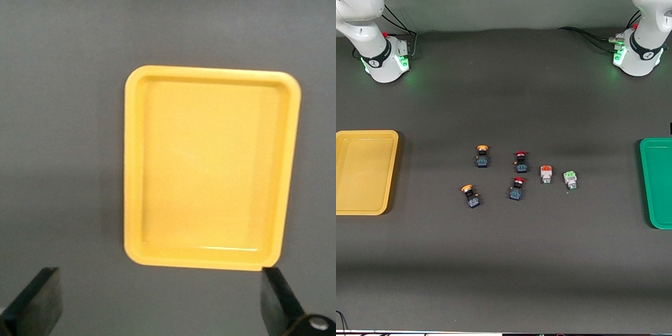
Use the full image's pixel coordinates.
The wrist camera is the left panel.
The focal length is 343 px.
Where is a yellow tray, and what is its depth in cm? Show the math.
Position in the image: (210, 175)
Edge pixels: (203, 267), (214, 68)
Size in pixels = √((214 − 203)² + (267 − 68)²) = 199 px
Physical size ≈ 33.2 cm
Depth = focal length × physical size / size in pixels = 343 × 33.2 / 199 = 57.2 cm
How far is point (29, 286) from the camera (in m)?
0.13
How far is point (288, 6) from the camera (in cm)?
50.6
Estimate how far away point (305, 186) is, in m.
0.57
